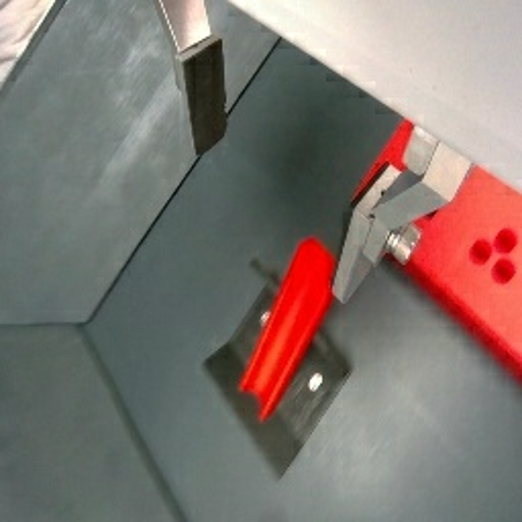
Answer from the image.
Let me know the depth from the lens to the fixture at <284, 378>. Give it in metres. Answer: 0.301 metres
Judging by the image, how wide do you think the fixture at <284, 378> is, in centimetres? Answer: 4.7 centimetres
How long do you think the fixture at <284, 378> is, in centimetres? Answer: 15.2 centimetres
